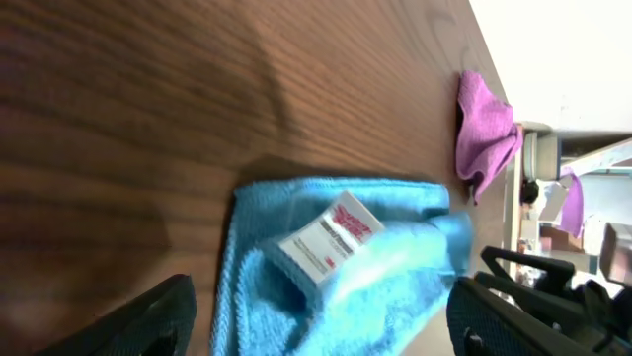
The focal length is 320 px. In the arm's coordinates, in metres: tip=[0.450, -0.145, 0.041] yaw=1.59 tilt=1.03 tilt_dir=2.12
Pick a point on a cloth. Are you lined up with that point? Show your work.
Cloth: pixel (336, 287)
Spot straight below the gripper: (211, 264)
Offset right in the picture ≈ 0.022 m
Offset up in the picture ≈ -0.006 m
Picture right, in the arm's axes = (cos(yaw), sin(yaw)) = (cos(1.59), sin(1.59)) = (-0.019, 1.000)
Picture up, in the arm's axes = (-sin(yaw), cos(yaw)) = (-1.000, -0.019)
Move = offset right × picture right + offset up × picture up = 0.022 × (-0.019, 1.000) + (-0.006) × (-1.000, -0.019) = (0.006, 0.022) m
Target = tip + move = (0.450, -0.145) + (0.006, 0.022) = (0.456, -0.123) m
Distance to move = √(0.006² + 0.022²) = 0.023 m
Lined up (within 0.02 m)? 0.023 ≥ 0.02, so no
